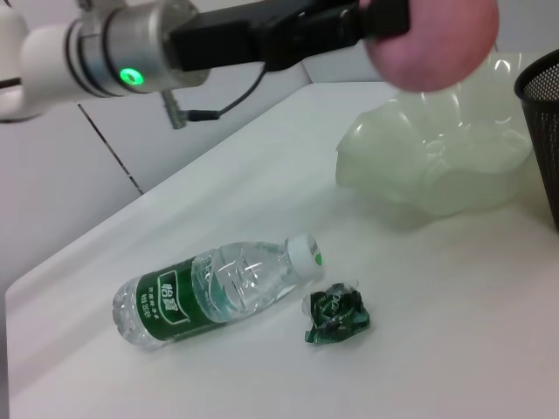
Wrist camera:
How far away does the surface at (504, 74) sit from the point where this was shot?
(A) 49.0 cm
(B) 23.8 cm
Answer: A
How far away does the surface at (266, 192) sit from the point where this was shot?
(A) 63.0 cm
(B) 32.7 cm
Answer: A
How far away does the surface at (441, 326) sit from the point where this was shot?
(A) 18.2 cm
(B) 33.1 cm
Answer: B
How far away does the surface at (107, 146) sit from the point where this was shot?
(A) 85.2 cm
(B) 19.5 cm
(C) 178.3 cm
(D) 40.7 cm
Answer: A
